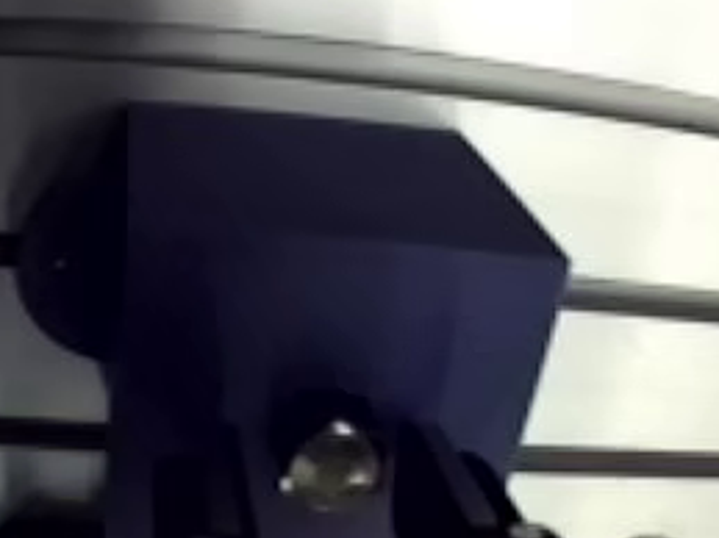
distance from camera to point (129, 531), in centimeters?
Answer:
18.3
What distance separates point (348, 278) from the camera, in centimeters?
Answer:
17.3
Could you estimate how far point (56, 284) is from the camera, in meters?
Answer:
0.224
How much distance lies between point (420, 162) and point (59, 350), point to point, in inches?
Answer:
3.9
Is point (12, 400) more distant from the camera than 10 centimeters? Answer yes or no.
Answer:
Yes
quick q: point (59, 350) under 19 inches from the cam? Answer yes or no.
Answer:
Yes
